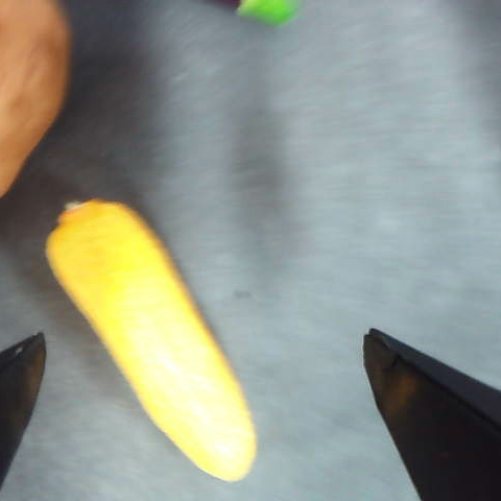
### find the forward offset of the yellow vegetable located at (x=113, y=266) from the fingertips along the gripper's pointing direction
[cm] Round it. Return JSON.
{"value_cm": 6}

